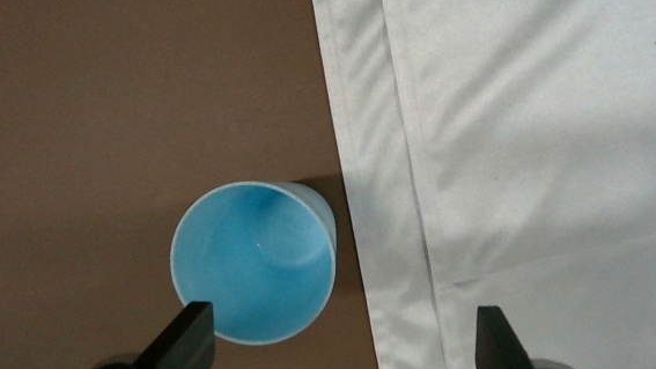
If the image were rotated by two quarter turns, would the cloth near (x=530, y=35) sit on the left or right?
Answer: Left
Which side should I shove the cloth near (x=530, y=35) from, right or left, so it slides out of the frame across the more distant side edge?
Answer: Right
